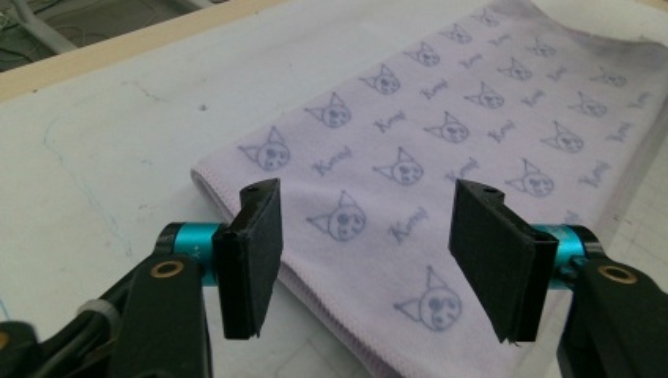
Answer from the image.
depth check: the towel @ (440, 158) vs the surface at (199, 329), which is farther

towel @ (440, 158)

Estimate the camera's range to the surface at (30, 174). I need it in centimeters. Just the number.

20.2

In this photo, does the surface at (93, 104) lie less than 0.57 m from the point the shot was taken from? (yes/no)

Yes.

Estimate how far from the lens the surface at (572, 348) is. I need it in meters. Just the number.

0.068

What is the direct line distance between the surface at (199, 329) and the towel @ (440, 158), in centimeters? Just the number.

19.1

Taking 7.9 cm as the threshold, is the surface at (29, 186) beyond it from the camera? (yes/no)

Yes.

